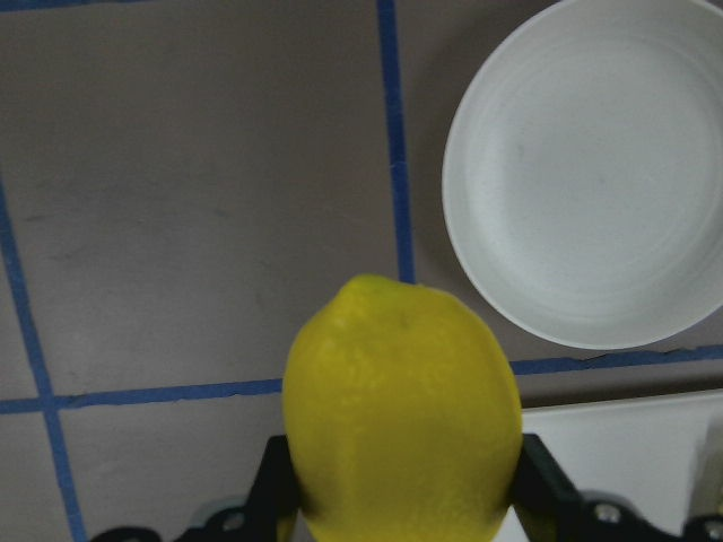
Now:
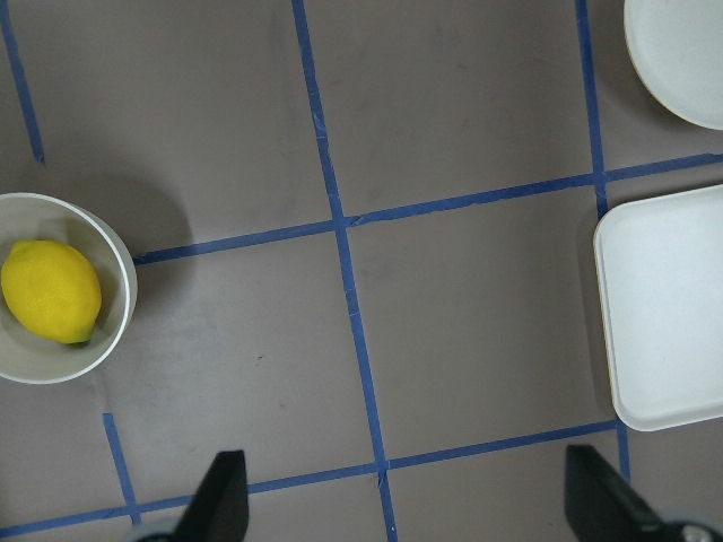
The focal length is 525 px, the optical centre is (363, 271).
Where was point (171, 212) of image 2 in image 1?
out of view
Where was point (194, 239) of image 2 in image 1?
out of view
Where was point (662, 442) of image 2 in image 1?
out of view
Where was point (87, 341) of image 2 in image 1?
out of view
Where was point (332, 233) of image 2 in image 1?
[38, 414]
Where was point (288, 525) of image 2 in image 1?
out of view
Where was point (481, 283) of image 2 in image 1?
[245, 493]
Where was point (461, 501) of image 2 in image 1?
out of view
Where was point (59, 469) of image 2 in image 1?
out of view
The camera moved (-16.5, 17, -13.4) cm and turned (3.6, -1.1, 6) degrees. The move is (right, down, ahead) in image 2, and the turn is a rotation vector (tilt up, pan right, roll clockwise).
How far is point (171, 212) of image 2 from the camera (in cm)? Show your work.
In image 1: out of view, so can't triangulate
Depth by eye ~ 46.5 cm
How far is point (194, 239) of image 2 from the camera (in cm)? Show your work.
In image 1: out of view, so can't triangulate
Depth by eye ~ 47.0 cm
